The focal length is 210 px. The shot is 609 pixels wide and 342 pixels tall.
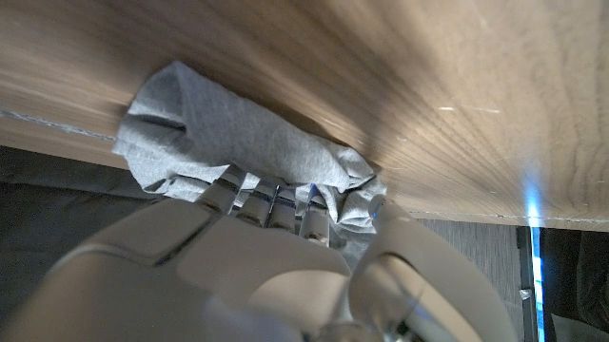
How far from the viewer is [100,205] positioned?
0.389 m

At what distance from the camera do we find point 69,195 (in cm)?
36.4
